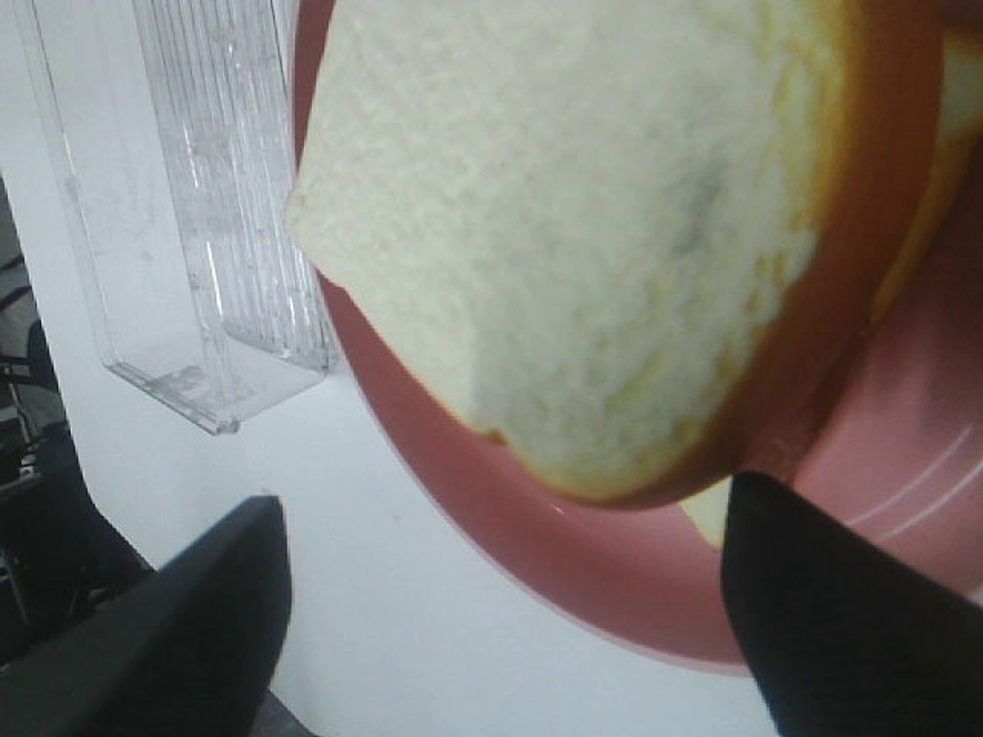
Prompt: Left or right: where is the plate at (896, 459) relative to the jaws?
Response: right

Prompt: how far in front of the tool tip is the plate at (896, 459), along the approach
[centimeters] Just the number.
Response: 2.8

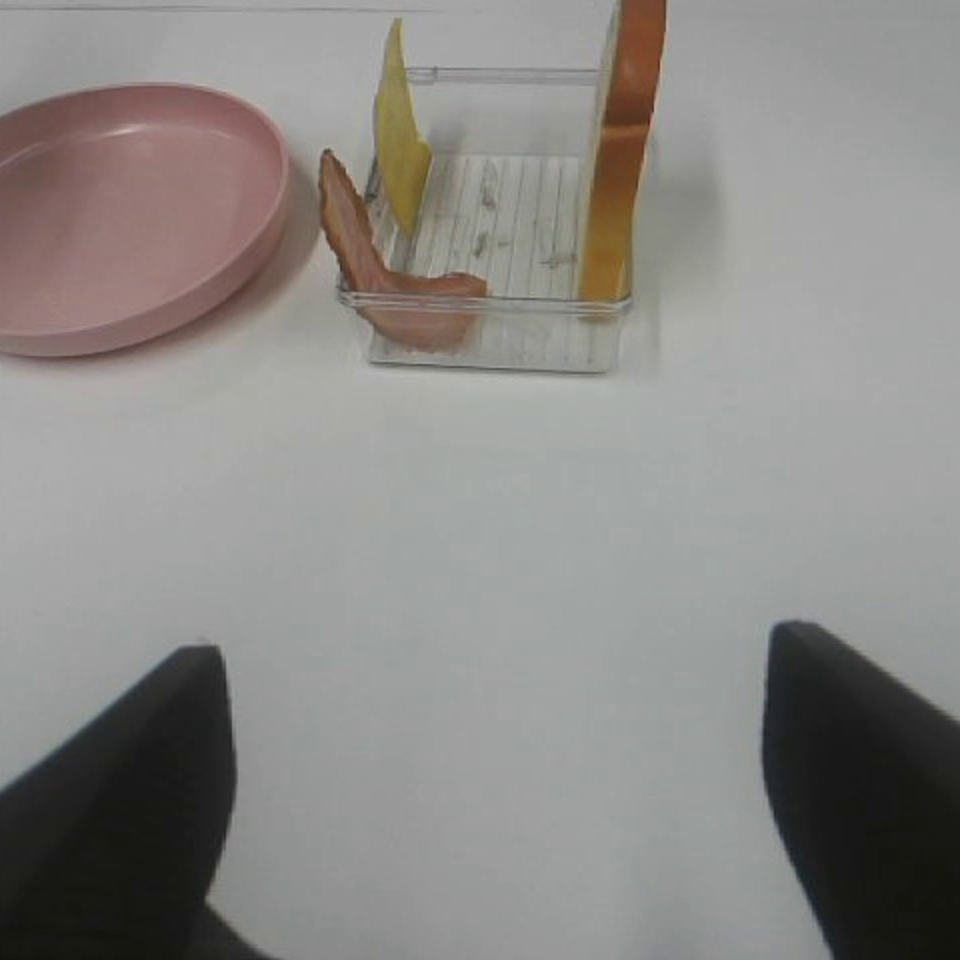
Prompt: Left or right: where is the bread slice at (635, 41) relative to the jaws?
Response: right

Prompt: how far in front of the tool tip is the bread slice at (635, 41), along the approach
[centimeters] Just the number.
Response: 34.5

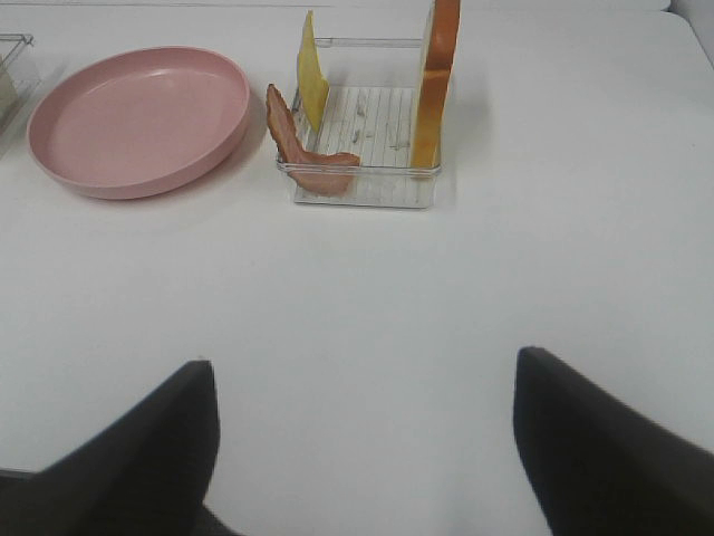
Prompt: Left or right: where is the bread slice at (442, 25) relative to the jaws?
Response: right

Prompt: how far in front of the tool tip is the bread slice at (442, 25), along the approach
[centimeters] Just the number.
Response: 34.4

